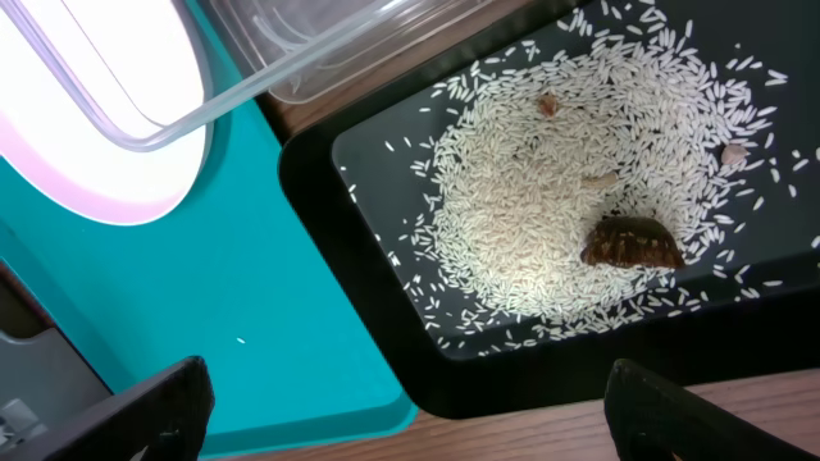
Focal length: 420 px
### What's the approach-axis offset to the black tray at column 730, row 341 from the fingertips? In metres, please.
Approximately 0.096 m.

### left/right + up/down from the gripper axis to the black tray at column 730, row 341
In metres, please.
The gripper should go 0.164 m to the right and 0.068 m down.

